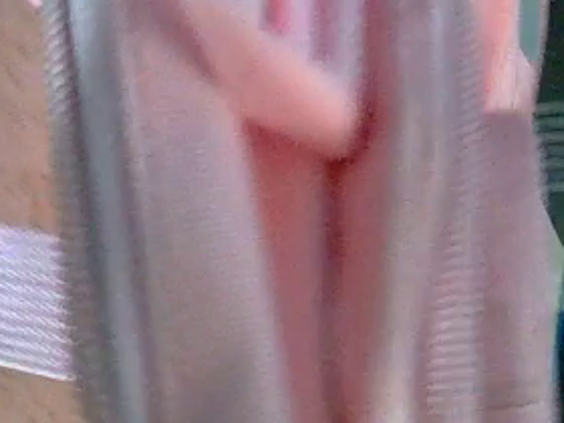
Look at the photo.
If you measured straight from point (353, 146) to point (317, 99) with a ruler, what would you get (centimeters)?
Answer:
That's roughly 0.6 centimeters.
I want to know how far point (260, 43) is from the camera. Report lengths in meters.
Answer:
Looks like 0.077 meters.
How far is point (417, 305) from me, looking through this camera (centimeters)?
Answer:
It's about 7.8 centimeters away.
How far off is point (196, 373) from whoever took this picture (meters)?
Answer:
0.072 meters or so.
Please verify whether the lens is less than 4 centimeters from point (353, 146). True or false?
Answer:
False.
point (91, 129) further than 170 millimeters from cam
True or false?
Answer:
False.
